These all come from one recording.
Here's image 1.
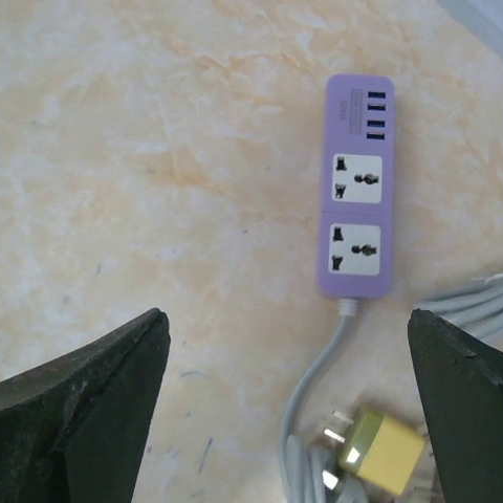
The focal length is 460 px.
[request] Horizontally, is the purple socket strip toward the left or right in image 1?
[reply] right
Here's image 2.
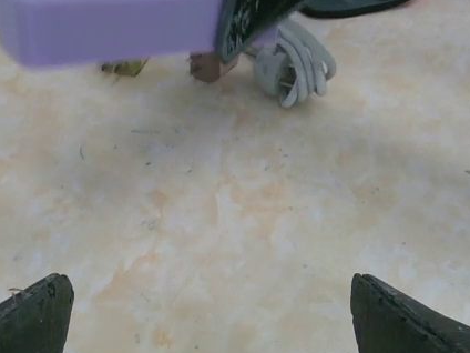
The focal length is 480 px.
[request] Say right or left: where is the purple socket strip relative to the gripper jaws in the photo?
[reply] left
